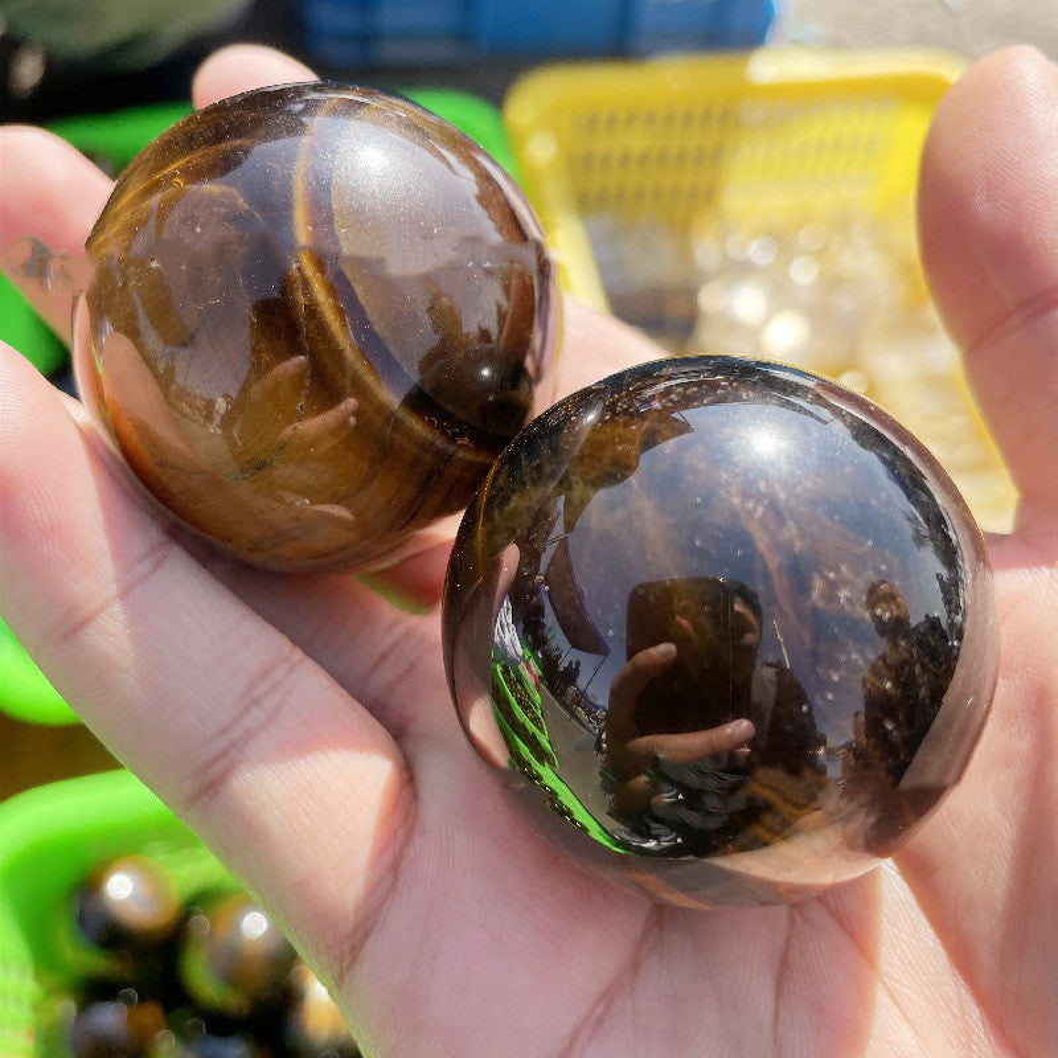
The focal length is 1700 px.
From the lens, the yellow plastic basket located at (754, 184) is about 25 in away.
